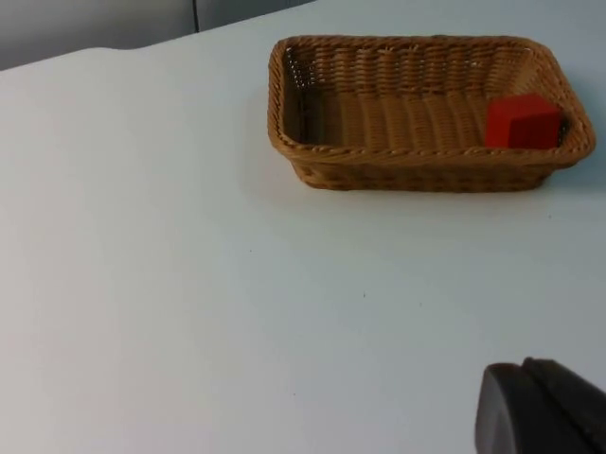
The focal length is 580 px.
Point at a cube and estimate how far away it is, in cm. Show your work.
Location: (523, 122)
Endpoints: (487, 121), (562, 121)
Span in pixels = 562 - 487 = 75 px
True span: about 6.9 cm
Distance = focal length * true span / span in pixels = 580 * 6.9 / 75 = 53.4 cm
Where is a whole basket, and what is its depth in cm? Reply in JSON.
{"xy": [417, 154], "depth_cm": 51.5}
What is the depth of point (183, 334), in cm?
45.6
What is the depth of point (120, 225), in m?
0.530
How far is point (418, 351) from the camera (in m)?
0.452
